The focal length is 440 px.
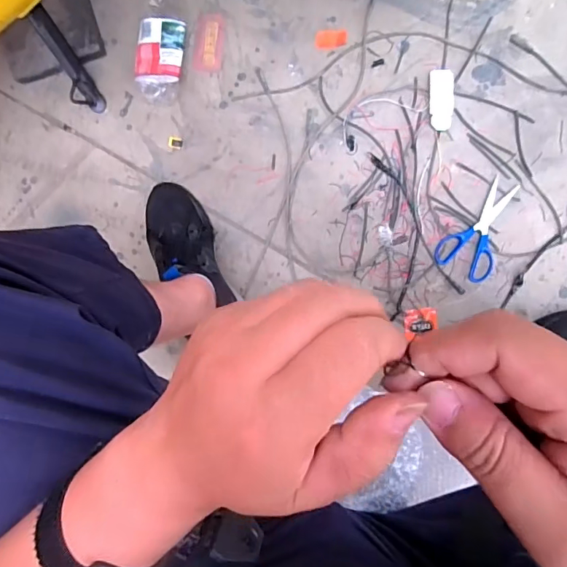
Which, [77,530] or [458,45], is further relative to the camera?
[458,45]

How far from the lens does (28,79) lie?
72.9 centimetres

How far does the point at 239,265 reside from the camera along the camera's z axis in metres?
0.73

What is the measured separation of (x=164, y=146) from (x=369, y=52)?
366 millimetres

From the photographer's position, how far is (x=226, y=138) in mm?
724

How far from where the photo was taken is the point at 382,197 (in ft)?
2.31

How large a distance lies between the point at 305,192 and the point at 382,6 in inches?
12.35

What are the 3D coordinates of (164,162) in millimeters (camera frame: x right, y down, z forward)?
(-199, -202, 737)

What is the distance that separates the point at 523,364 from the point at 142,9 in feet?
2.68

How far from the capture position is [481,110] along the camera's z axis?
26.33 inches

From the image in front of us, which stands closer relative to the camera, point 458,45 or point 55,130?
point 458,45

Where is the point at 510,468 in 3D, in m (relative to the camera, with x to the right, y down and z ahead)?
(0.072, 0.058, 0.140)

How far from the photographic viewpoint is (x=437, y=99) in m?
0.68

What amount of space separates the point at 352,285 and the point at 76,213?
48.4cm

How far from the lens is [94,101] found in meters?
0.73

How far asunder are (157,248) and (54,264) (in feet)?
1.01

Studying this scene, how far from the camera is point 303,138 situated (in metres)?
0.71

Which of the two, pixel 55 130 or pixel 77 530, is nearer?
pixel 77 530

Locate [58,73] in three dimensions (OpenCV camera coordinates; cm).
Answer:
(-38.3, -35.9, 74.9)

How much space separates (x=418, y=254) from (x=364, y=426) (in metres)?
0.60

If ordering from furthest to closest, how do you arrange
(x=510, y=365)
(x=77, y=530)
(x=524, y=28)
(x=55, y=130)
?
(x=55, y=130) → (x=524, y=28) → (x=77, y=530) → (x=510, y=365)

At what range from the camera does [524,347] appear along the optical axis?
0.14 metres

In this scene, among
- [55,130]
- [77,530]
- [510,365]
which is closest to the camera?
[510,365]
